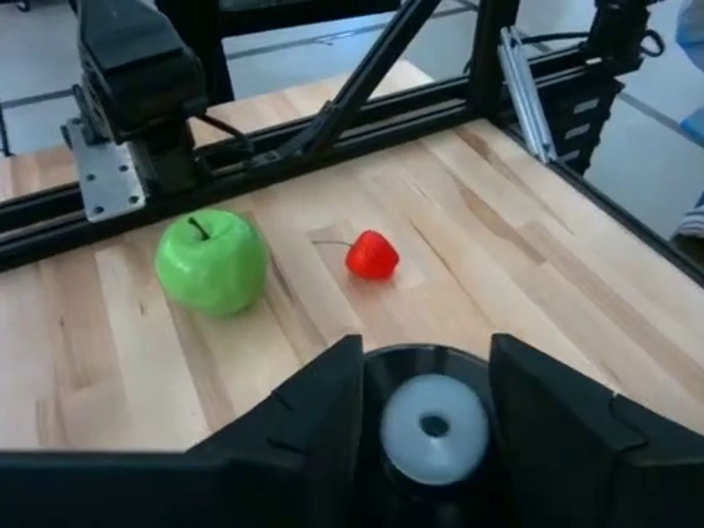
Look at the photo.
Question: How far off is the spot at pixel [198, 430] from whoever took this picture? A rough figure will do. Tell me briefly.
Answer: Somewhere near 0.32 metres.

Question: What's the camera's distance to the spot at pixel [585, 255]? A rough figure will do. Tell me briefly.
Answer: Close to 0.42 metres.

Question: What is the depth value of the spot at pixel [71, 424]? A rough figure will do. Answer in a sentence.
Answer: The depth is 0.33 metres.

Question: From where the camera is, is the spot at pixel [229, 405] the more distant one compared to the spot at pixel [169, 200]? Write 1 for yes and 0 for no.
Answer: 0

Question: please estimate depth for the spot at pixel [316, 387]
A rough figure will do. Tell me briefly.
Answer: Close to 0.08 metres.

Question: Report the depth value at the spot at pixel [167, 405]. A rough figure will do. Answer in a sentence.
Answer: The camera is 0.34 metres from the spot at pixel [167, 405].

